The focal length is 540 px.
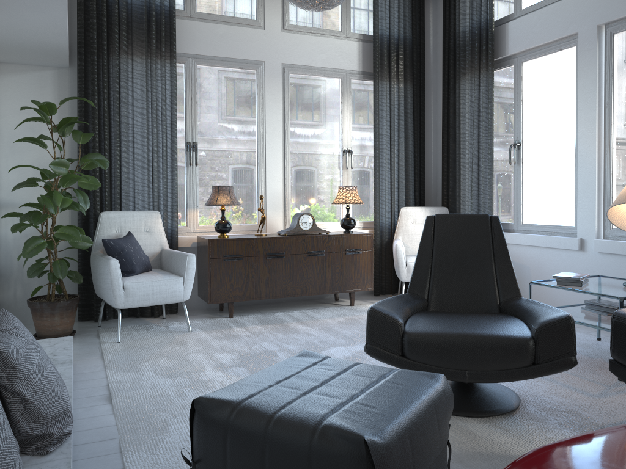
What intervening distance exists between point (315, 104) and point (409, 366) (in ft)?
10.3

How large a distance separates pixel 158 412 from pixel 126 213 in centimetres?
199

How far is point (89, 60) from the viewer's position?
158 inches

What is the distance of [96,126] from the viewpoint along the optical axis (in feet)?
13.0

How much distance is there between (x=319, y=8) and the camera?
3220 mm

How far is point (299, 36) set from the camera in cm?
478

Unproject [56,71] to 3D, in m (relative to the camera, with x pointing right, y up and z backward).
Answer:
(-1.90, 1.05, -4.00)

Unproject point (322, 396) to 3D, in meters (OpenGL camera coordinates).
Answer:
(0.03, -0.49, -1.44)

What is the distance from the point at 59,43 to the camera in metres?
3.39

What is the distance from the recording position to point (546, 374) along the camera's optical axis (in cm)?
208

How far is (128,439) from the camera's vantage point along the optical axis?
6.67 feet

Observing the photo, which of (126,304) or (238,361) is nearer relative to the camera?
(238,361)

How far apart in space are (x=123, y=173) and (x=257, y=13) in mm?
1783

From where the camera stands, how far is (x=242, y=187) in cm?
462

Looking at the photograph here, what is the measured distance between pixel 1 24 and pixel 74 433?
2.27m

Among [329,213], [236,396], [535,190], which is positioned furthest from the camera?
[329,213]

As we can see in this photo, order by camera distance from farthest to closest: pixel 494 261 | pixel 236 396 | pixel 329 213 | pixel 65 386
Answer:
1. pixel 329 213
2. pixel 494 261
3. pixel 65 386
4. pixel 236 396

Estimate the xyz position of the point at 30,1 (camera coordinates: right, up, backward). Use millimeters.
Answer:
(-1395, 1046, -2679)

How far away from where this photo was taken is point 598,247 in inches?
146

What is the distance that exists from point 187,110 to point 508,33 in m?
2.72

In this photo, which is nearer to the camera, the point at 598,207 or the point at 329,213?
the point at 598,207

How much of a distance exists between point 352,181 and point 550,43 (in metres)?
1.98

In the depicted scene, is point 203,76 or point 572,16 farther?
point 203,76
